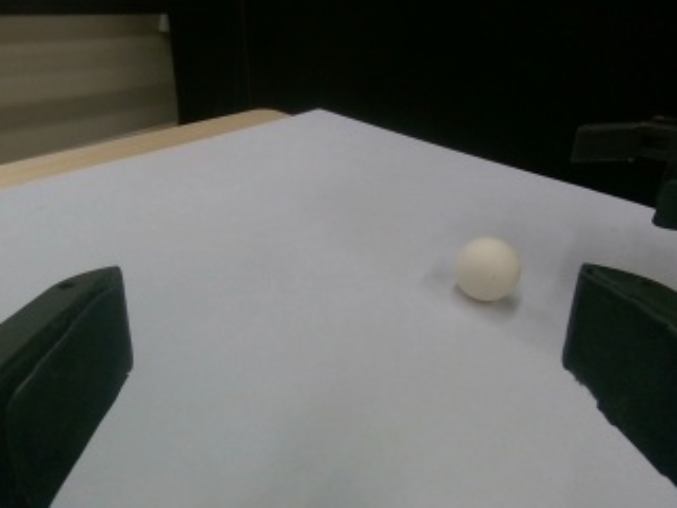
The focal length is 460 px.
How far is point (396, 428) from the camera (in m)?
0.211
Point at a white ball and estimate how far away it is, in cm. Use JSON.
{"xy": [489, 265], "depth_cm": 27.6}
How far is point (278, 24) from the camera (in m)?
1.205
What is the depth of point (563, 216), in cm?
42.4
